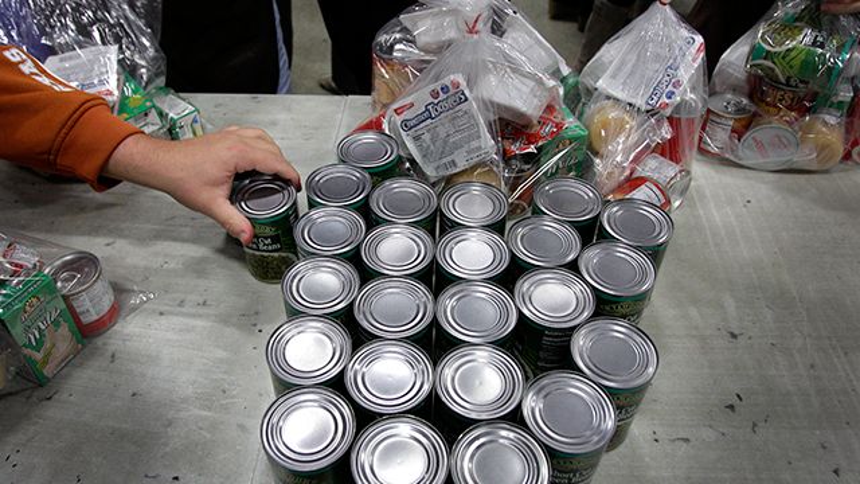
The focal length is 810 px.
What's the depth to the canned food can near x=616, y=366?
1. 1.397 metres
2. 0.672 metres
2.
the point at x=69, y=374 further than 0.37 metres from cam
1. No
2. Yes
2.
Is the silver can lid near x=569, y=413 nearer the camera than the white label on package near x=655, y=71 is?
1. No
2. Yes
2.
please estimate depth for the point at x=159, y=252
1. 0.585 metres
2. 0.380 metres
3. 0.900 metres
3.
